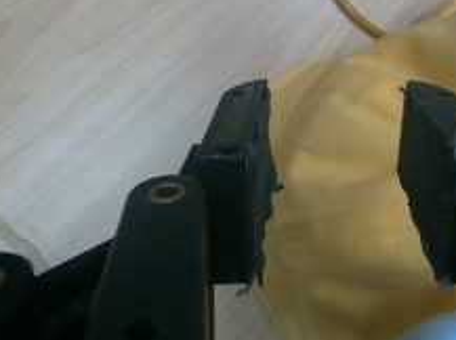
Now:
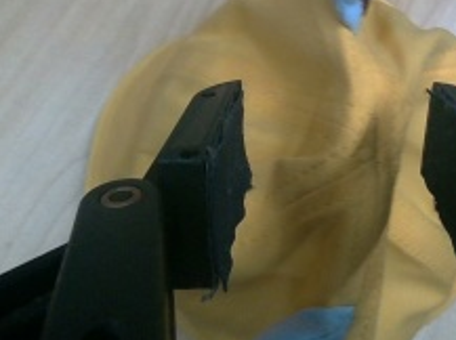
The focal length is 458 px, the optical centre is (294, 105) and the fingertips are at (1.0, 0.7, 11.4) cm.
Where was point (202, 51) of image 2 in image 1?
[364, 72]
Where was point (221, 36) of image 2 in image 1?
[383, 62]
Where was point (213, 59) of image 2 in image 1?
[376, 80]
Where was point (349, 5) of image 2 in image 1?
out of view
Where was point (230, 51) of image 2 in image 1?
[393, 76]
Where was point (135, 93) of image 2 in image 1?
[282, 99]
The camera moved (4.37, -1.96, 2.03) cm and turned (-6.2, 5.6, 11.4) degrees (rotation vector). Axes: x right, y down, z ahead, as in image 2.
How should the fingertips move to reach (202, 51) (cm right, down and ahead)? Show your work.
Match in image 1: (364, 72)
Lens distortion: small
With the camera's turn undone = (364, 72) rotated by (6.2, -5.6, -11.4) degrees = (307, 14)
Parallax in x = 307 − 202 = 105 px
Pixels from centre = 307 − 294 = 13 px
Depth = (focal length × move right − pixels from centre × move ahead) ÷ parallax = (458 × 4.37 − 13 × 2.03) ÷ 105 = (2001.46 − 26.39) ÷ 105 = 1975.07 ÷ 105 = 18.8 cm
Right of the camera = (x − centre x) × depth ÷ focal length = (202 − 294) × 18.8 ÷ 458 = -3.8 cm
Down from the camera = (y − centre y) × depth ÷ focal length = (51 − 105) × 18.8 ÷ 458 = -2.2 cm
From the fingertips = (right, down, depth) − fingertips = (-3.8, -2.2, 18.8) − (1.0, 0.7, 11.4) = (-4.8, -2.9, 7.4) cm
Between the fingers? no
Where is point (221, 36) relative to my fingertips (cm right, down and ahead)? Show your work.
Match in image 1: (383, 62)
Lens distortion: small
With the camera's turn undone = (383, 62) rotated by (6.2, -5.6, -11.4) degrees = (324, 0)
Parallax in x = 324 − 221 = 103 px
Pixels from centre = 324 − 294 = 30 px
Depth = (focal length × move right − pixels from centre × move ahead) ÷ parallax = (458 × 4.37 − 30 × 2.03) ÷ 103 = (2001.46 − 60.9) ÷ 103 = 1940.56 ÷ 103 = 18.8 cm
Right of the camera = (x − centre x) × depth ÷ focal length = (221 − 294) × 18.8 ÷ 458 = -3.0 cm
Down from the camera = (y − centre y) × depth ÷ focal length = (36 − 105) × 18.8 ÷ 458 = -2.8 cm
From the fingertips = (right, down, depth) − fingertips = (-3.0, -2.8, 18.8) − (1.0, 0.7, 11.4) = (-4.0, -3.5, 7.4) cm
Between the fingers? no
